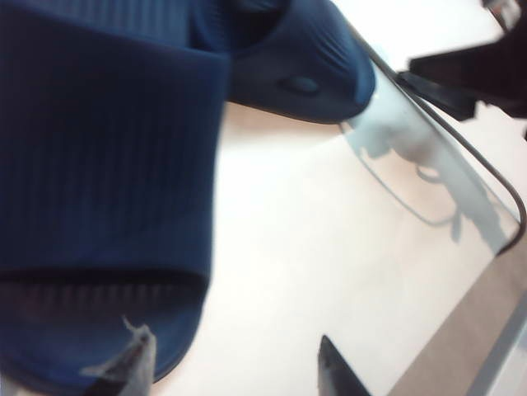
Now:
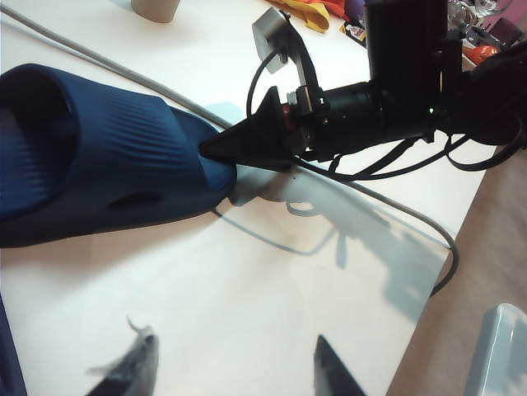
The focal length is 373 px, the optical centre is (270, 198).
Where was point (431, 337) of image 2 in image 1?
hidden
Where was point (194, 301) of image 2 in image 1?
[317, 196]
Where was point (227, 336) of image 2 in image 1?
[338, 234]
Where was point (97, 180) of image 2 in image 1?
[288, 53]
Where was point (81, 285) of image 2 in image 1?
[235, 147]
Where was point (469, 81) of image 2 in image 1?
moved
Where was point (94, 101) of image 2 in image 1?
out of view
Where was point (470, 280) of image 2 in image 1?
hidden
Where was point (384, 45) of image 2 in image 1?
moved
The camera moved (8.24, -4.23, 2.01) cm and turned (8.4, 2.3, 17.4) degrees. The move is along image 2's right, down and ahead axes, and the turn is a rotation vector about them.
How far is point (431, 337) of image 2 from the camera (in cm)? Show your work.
Same point in image 1: hidden, so can't triangulate
Depth ≈ 135.1 cm
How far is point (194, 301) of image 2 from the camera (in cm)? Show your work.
Same point in image 1: (317, 196)
Lens distortion: small
With the camera's turn undone = (317, 196) rotated by (-8.4, -2.3, -17.4) degrees = (308, 238)
Shift in x = 308 − 194 = 114 px
Pixels from centre = 308 − 270 = 38 px
Depth = (focal length × move right − pixels from centre × move ahead) / shift = (373 × 8.24 − 38 × 2.01) / 114 = (3073.52 − 76.38) / 114 = 2997.14 / 114 = 26.3 cm
